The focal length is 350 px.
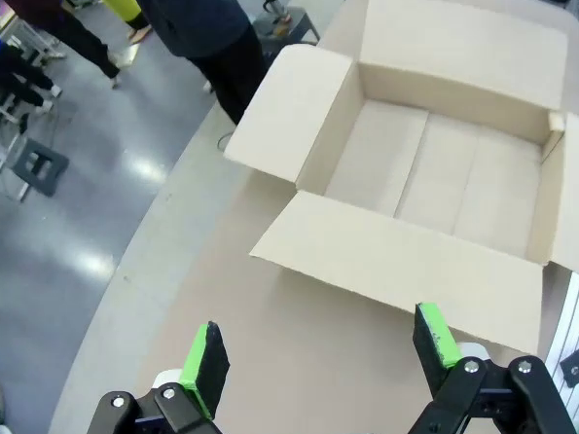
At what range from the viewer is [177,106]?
2.140m

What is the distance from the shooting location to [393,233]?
1.357 feet

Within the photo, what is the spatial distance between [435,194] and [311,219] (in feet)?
0.740

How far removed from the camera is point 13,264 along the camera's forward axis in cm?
217.1

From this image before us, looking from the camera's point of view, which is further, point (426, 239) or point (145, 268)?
point (145, 268)

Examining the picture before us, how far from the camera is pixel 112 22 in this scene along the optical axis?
311.4 cm

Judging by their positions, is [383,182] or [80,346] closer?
[383,182]

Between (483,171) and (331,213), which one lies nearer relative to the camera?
(331,213)

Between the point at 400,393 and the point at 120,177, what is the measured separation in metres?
2.111

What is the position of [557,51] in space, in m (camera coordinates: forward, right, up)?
(0.386, 0.413, 0.257)

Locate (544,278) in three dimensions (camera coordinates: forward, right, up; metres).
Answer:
(0.425, 0.383, -0.092)

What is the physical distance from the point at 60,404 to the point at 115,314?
0.742m

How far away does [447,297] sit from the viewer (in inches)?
13.25

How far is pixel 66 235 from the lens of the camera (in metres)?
2.050

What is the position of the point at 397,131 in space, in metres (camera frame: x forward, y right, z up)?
(0.585, 0.189, 0.149)

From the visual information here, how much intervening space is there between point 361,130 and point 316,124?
0.132 m

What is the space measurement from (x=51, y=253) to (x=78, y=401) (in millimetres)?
1039

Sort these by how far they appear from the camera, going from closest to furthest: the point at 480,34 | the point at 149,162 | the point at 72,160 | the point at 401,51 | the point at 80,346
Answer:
the point at 480,34 → the point at 401,51 → the point at 80,346 → the point at 149,162 → the point at 72,160

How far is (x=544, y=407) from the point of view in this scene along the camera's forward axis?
0.223 feet

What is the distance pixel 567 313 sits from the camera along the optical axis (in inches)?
20.02

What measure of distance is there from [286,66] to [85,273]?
1902mm

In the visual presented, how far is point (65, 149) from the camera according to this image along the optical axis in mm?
2433

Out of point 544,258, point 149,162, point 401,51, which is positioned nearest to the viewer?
point 544,258
